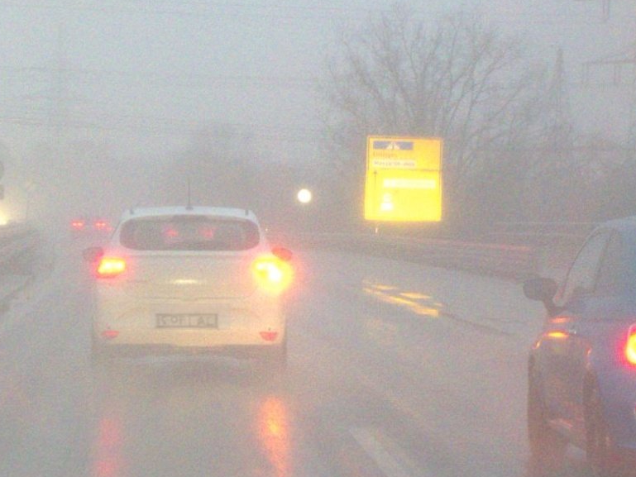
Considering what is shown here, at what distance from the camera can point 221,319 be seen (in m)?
23.4

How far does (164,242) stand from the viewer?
77.0 ft

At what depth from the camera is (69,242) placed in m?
23.4

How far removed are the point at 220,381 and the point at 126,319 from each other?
93 centimetres

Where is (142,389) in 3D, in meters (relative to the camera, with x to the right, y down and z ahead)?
(-1.45, 1.24, 23.39)

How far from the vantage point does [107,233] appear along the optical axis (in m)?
23.4

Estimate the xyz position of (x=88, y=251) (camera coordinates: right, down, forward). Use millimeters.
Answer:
(-1895, 108, 23374)

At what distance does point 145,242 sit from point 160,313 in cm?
60

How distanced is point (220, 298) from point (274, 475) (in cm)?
152

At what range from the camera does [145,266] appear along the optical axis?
2342 centimetres

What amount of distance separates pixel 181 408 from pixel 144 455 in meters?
0.50

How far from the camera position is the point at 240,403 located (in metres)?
23.4

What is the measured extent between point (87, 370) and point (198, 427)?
1027 millimetres

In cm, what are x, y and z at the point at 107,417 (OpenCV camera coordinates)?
(-174, 147, 2343)

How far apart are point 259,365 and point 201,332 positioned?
56 centimetres

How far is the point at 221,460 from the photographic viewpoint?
76.8 feet

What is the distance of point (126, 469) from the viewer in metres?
23.4

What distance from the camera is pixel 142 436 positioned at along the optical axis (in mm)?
23432
